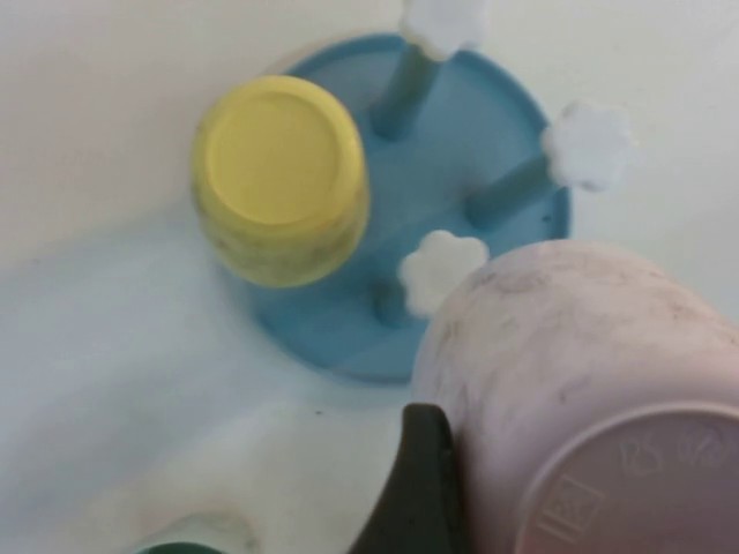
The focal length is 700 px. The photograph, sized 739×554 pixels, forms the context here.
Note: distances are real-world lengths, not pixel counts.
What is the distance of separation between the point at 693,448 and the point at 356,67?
32.4 cm

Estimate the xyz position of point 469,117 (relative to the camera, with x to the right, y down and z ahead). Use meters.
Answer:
(0.058, -0.094, 0.389)

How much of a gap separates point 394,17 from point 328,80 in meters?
0.056

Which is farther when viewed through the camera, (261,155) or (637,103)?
(637,103)

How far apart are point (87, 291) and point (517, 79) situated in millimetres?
265

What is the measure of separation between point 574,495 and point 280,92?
16.5cm

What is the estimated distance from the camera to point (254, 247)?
0.755 ft

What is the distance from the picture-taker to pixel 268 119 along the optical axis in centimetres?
22.2

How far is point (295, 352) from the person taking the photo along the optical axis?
36.9 cm

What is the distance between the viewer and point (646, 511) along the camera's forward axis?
99mm

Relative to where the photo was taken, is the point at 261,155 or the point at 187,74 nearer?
the point at 261,155

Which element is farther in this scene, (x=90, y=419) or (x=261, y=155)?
(x=90, y=419)

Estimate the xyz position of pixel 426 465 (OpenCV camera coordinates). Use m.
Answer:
(0.008, 0.023, 0.090)

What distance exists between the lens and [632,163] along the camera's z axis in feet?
1.307

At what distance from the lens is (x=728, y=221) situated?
0.399 meters

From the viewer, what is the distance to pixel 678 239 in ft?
1.302

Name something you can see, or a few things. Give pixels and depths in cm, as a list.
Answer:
- yellow cup (280, 174): 22.2 cm
- white-capped peg (443, 268): 23.0 cm

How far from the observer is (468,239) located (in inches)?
9.10
